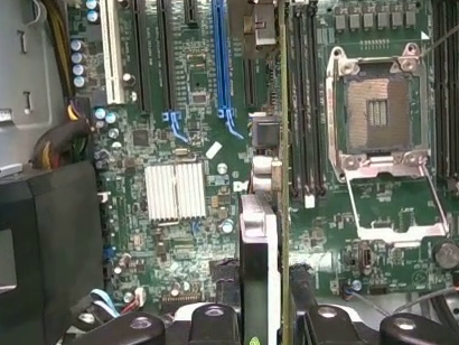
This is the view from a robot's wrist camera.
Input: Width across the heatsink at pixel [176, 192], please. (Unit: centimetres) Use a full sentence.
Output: The width across the heatsink at pixel [176, 192] works out to 4.4 cm.
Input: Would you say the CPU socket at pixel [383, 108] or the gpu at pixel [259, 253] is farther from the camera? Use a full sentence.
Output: Given the CPU socket at pixel [383, 108] and the gpu at pixel [259, 253], the farther one from the lens is the CPU socket.
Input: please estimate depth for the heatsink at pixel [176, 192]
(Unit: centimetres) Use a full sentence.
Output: The z-distance from the camera to the heatsink at pixel [176, 192] is 34.1 cm.
